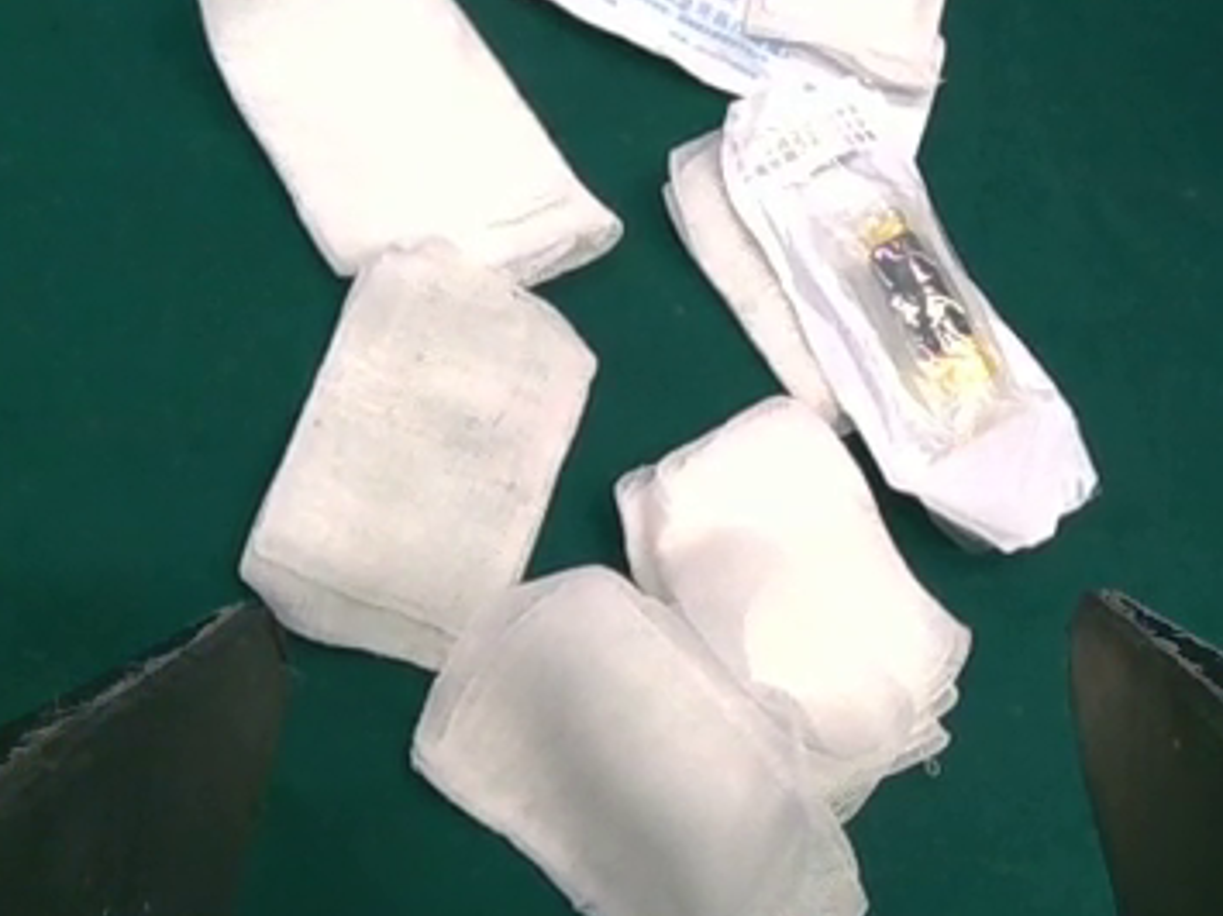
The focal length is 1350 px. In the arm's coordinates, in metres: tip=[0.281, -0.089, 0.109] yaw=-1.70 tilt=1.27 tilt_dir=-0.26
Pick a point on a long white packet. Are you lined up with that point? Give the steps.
Long white packet: pixel (952, 404)
Where the gripper would land if it went straight down: (480, 744)
Error right in the picture ≈ 0.097 m
Error up in the picture ≈ 0.078 m
Picture right, in the arm's axes = (cos(yaw), sin(yaw)) = (cos(-1.70), sin(-1.70)) = (-0.129, -0.992)
Picture up, in the arm's axes = (-sin(yaw), cos(yaw)) = (0.992, -0.129)
Move = error right × picture right + error up × picture up = 0.097 × (-0.129, -0.992) + 0.078 × (0.992, -0.129) = (0.065, -0.106) m
Goal = tip + move = (0.281, -0.089) + (0.065, -0.106) = (0.346, -0.195) m
Distance to move = √(0.065² + (-0.106)²) = 0.124 m
Lined up (within 0.02 m)? 0.124 ≥ 0.02, so no
